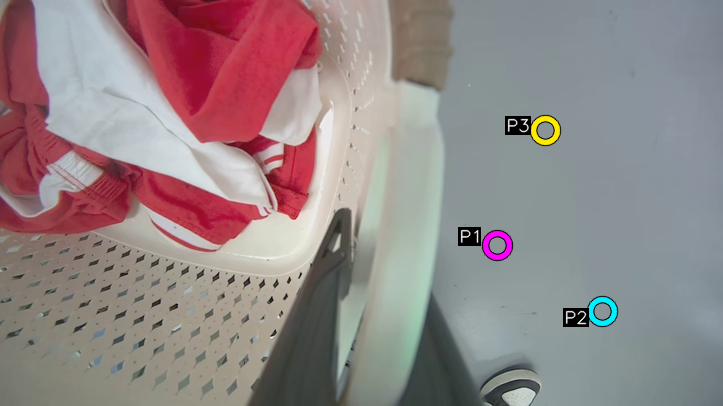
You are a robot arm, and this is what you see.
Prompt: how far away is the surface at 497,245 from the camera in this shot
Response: 42.7 centimeters

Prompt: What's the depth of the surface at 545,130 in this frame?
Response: 43.7 centimeters

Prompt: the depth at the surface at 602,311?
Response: 46.2 centimeters

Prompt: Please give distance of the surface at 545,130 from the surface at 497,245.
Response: 19.9 centimeters

